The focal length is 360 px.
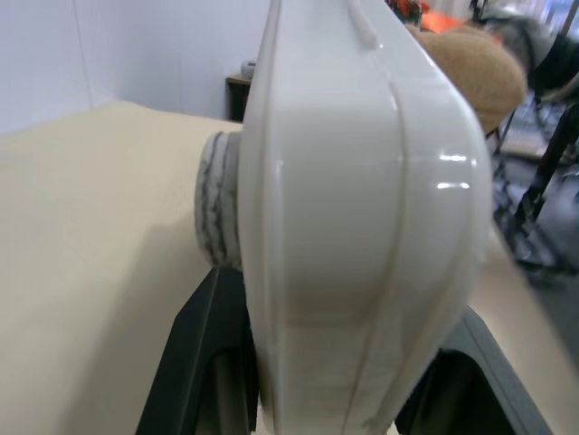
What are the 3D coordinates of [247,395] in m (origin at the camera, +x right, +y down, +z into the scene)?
(-0.008, 0.032, 0.064)

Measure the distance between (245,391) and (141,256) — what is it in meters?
0.277

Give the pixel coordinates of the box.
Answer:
(363, 227)

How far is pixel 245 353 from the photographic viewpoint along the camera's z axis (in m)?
0.062

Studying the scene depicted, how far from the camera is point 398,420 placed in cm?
7.1

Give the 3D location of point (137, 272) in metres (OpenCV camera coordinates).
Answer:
(-0.125, 0.044, 0.293)

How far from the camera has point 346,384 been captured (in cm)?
6.1

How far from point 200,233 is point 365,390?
3.9 cm

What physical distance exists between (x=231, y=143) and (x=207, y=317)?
0.104 ft

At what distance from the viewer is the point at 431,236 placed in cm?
5.9

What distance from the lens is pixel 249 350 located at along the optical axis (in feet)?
0.206

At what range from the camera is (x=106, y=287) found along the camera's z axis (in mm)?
273

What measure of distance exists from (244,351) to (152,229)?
1.029ft

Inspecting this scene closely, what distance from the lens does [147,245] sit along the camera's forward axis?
1.070ft

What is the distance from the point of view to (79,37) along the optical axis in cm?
60.9
